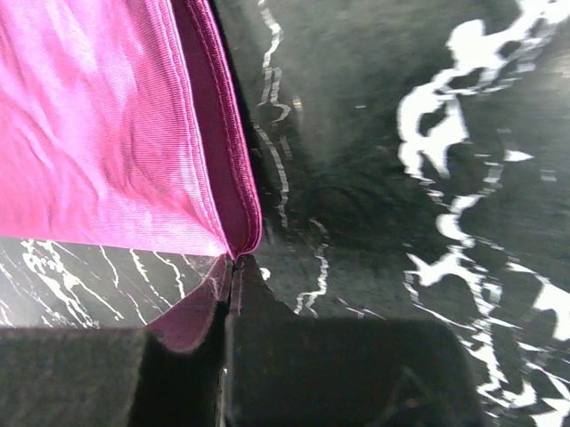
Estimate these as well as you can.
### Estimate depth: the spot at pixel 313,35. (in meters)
0.105m

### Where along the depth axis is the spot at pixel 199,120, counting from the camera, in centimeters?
12.9cm

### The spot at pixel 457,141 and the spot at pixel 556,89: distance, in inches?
0.9in

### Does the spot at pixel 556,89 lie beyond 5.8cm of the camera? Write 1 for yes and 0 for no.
1

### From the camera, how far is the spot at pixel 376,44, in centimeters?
10.1cm

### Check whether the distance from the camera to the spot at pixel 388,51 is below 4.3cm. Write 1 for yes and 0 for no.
0

